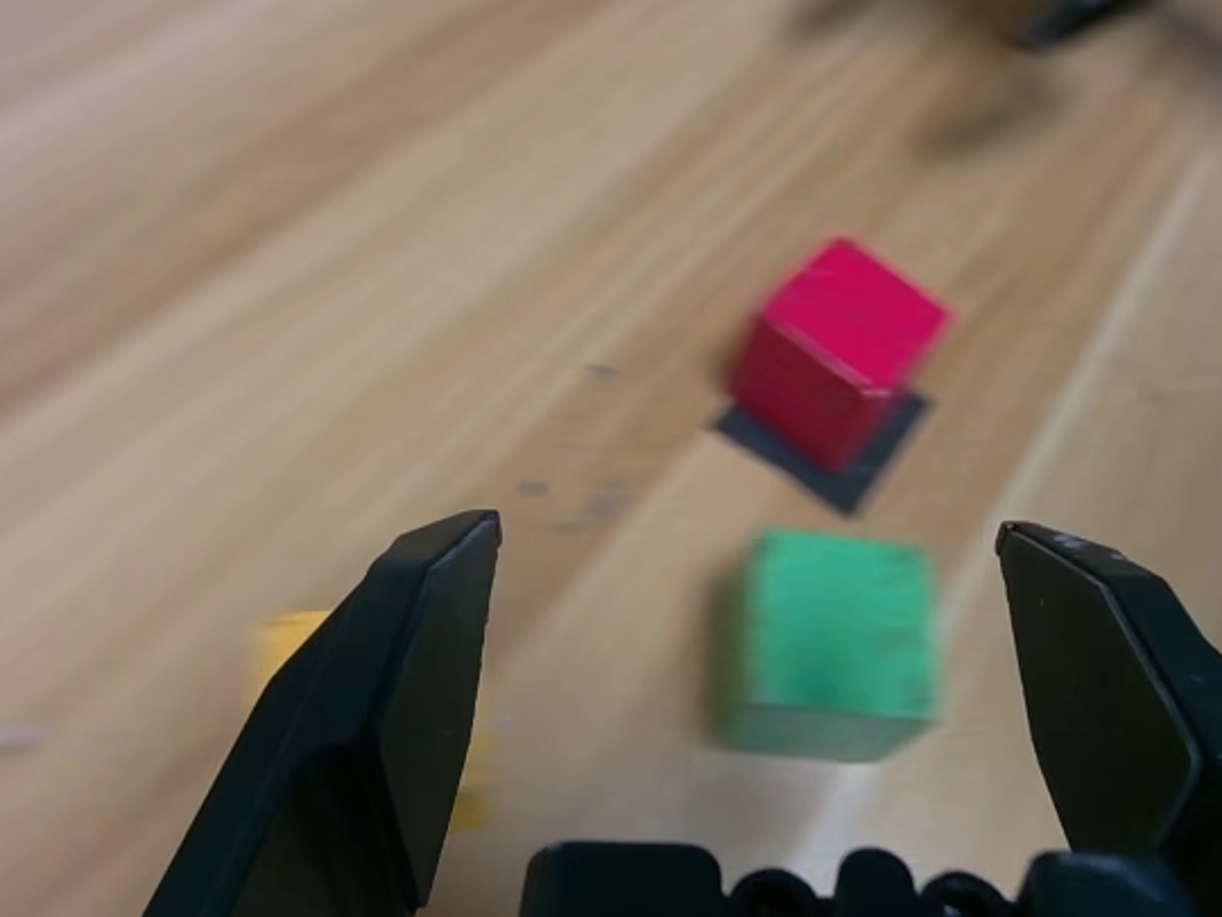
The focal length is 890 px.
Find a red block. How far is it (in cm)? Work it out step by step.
Location: (836, 345)
Edge pixels: (776, 430), (891, 270)
Span in the image = √((891 − 776)² + (430 − 270)²) = 197 px
Real span ≈ 5.2 cm
Distance from the camera = focal length × real span / span in the image = 890 × 5.2 / 197 = 23.5 cm
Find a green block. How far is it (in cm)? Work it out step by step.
Location: (831, 660)
Edge pixels: (828, 757), (836, 537)
Span in the image = √((836 − 828)² + (757 − 537)²) = 220 px
Real span ≈ 4.9 cm
Distance from the camera = focal length × real span / span in the image = 890 × 4.9 / 220 = 19.8 cm
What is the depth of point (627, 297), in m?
0.268
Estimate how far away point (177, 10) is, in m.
0.295
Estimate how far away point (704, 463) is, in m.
0.243
